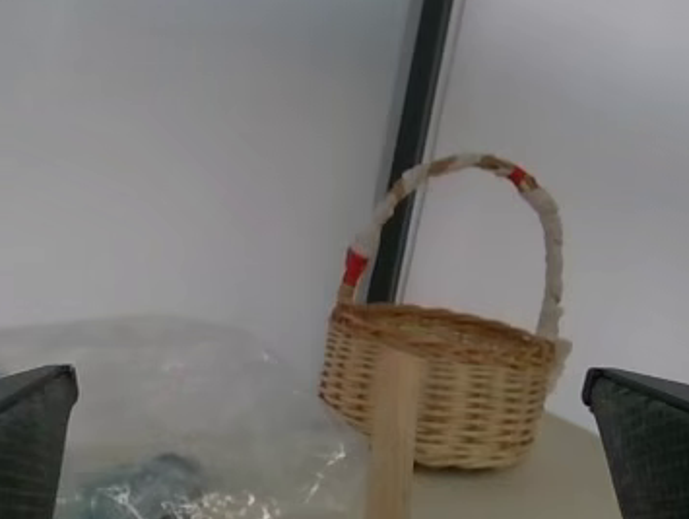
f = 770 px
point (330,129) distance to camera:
87 centimetres
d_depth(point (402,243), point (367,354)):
35 centimetres
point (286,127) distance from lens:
83 centimetres
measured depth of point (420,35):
89 centimetres
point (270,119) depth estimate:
82 centimetres
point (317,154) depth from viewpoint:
86 centimetres
